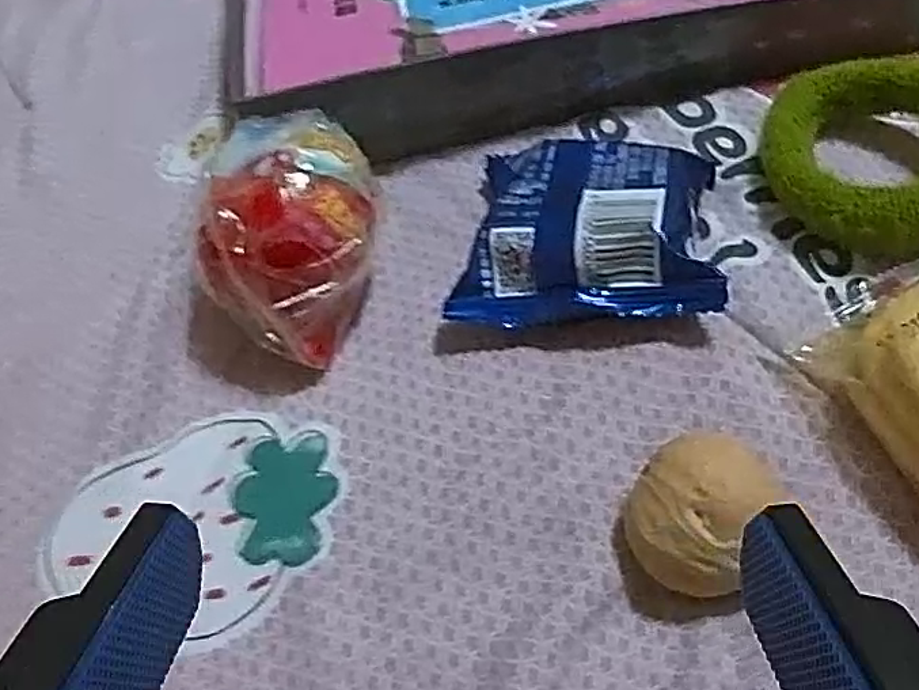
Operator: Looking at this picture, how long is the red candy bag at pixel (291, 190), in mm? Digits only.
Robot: 64
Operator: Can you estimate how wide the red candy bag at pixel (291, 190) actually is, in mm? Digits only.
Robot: 44
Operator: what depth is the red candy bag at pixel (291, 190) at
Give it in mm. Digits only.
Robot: 203
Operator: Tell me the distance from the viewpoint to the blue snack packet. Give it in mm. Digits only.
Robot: 210
